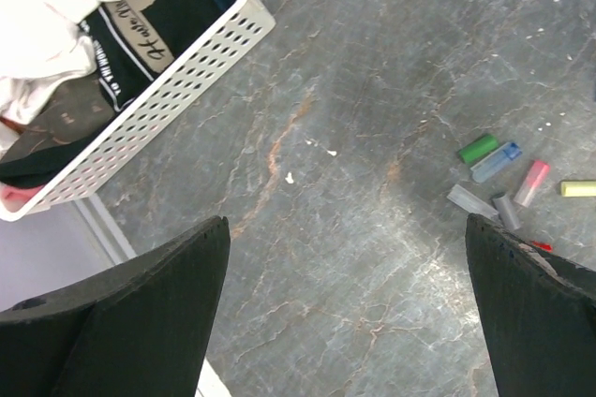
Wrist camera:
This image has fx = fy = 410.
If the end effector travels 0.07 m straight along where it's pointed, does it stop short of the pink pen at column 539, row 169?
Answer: Yes.
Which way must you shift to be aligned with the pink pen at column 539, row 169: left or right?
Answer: right
